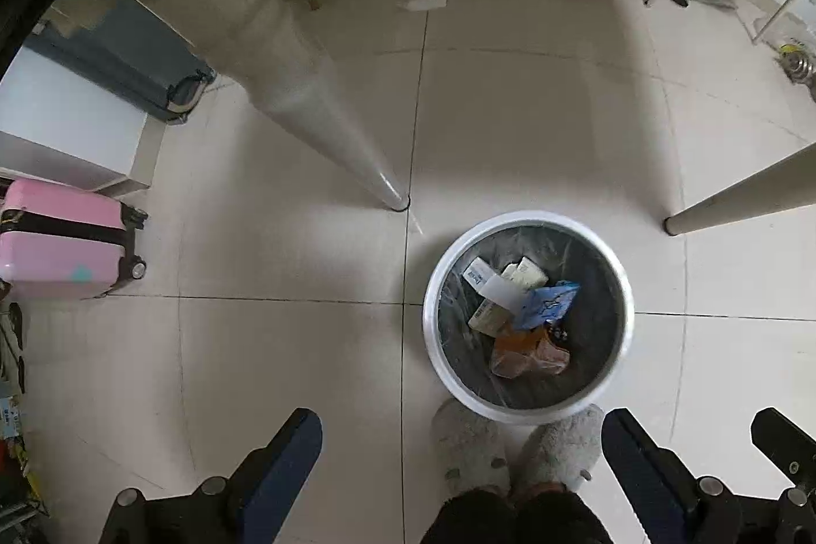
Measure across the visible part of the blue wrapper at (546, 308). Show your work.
Real span: about 5.5 cm
Opposite edges: (540, 287), (551, 321)
Span in pixels = sqrt((551 - 540)^2 + (321 - 287)^2) = 36 px
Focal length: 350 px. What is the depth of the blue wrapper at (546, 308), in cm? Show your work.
Distance from the camera = focal length * real span / span in pixels = 350 * 5.5 / 36 = 53.5 cm
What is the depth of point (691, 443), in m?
0.646
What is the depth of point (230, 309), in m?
0.668
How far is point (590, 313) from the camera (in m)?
0.476
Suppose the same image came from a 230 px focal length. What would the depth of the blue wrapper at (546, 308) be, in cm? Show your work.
Distance from the camera = focal length * real span / span in pixels = 230 * 5.5 / 36 = 35.1 cm
